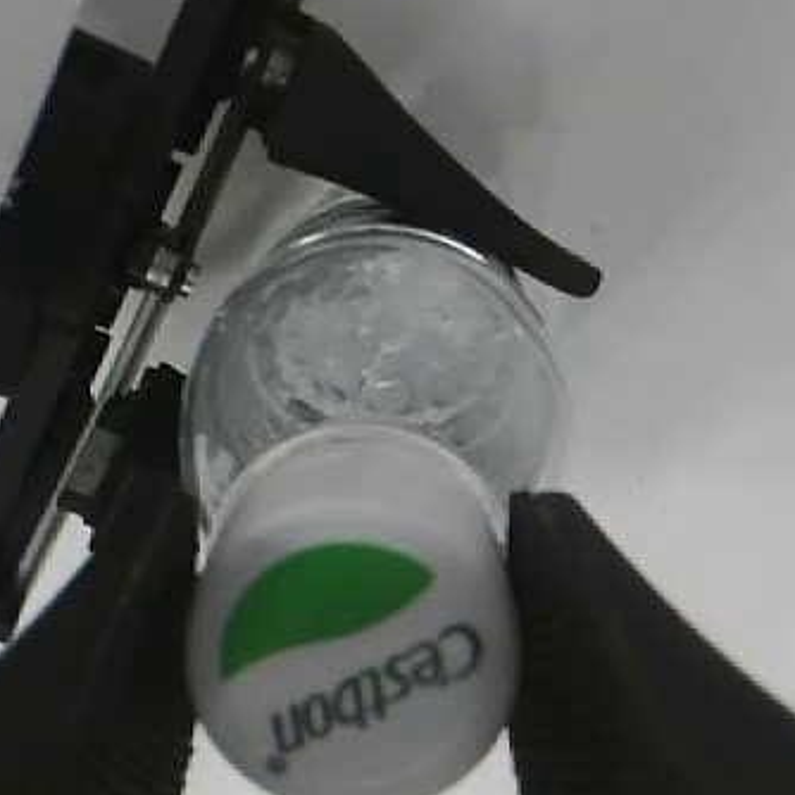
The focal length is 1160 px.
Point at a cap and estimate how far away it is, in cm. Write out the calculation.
Position in the image: (353, 648)
Edge pixels: (191, 620), (512, 620)
Span in the image = 512 - 191 = 321 px
Real span ≈ 2.9 cm
Distance from the camera = focal length × real span / span in the image = 1160 × 2.9 / 321 = 10.5 cm
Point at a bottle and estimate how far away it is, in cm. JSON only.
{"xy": [374, 386], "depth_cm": 16.6}
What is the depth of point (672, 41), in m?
0.260
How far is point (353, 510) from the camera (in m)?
0.104
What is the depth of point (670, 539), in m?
0.279
